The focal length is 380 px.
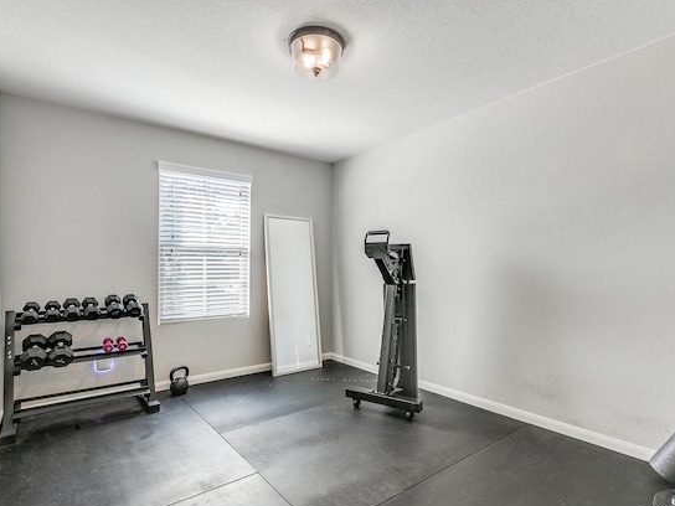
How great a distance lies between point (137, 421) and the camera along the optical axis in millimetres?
3071

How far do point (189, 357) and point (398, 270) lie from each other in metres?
2.36

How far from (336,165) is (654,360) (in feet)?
12.6

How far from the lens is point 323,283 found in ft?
16.4

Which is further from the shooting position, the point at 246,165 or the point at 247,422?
the point at 246,165

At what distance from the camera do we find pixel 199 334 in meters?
4.02

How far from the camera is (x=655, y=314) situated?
2326 millimetres

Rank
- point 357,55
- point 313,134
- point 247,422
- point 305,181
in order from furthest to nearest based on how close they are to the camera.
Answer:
1. point 305,181
2. point 313,134
3. point 247,422
4. point 357,55

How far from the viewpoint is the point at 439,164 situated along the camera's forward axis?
3.65m

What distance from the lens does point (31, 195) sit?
3.25 meters

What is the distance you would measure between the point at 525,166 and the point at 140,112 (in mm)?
3379

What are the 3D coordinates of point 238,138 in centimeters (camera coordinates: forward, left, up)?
(416, 107, 125)

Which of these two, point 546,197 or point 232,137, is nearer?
point 546,197

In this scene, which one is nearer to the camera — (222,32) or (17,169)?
(222,32)

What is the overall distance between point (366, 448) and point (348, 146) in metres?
3.15

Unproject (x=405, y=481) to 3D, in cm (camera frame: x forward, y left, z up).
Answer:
(218, -39, -132)

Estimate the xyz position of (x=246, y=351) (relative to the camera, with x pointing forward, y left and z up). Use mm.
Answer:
(4329, 1027, -1118)

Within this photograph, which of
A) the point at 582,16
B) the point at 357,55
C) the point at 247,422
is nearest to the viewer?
the point at 582,16

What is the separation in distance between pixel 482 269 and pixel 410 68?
175 centimetres

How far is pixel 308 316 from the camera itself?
4679mm

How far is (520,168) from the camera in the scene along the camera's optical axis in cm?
302

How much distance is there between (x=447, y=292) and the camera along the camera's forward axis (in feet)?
11.7

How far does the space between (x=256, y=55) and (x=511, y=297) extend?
2646 mm
